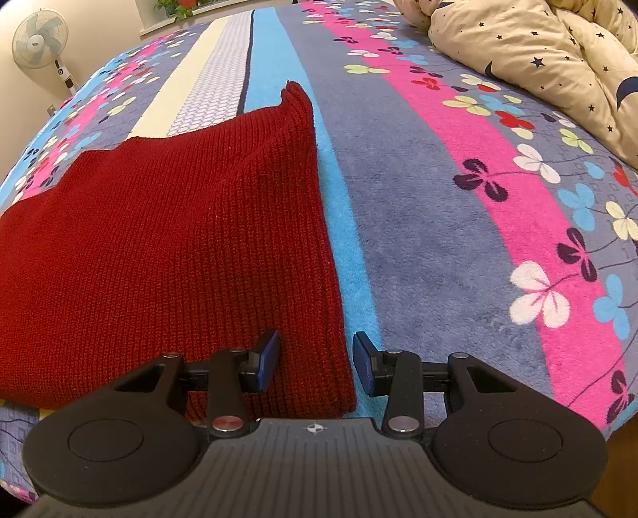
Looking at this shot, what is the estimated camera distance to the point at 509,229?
0.733 ft

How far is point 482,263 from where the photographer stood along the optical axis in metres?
0.21

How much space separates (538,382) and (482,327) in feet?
0.21

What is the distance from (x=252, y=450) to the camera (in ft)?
0.16

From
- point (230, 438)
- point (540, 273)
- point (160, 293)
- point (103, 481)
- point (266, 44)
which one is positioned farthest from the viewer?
point (266, 44)

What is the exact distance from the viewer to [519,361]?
0.17 metres

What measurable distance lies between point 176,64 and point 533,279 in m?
0.89

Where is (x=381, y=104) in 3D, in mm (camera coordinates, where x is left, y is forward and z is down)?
(-89, 352, -217)

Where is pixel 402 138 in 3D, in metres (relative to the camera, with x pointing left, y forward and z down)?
(-0.097, 0.301, -0.143)

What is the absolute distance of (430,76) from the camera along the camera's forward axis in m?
0.42

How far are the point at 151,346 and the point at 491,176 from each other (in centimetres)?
32.6

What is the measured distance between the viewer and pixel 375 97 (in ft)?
1.20

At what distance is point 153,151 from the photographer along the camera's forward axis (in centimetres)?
26.6

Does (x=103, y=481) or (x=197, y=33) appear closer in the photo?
(x=103, y=481)

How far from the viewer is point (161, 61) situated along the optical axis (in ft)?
2.22

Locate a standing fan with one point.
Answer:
(40,40)

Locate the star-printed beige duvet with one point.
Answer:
(538, 52)

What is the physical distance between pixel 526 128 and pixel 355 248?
0.35 metres

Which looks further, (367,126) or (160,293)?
(367,126)
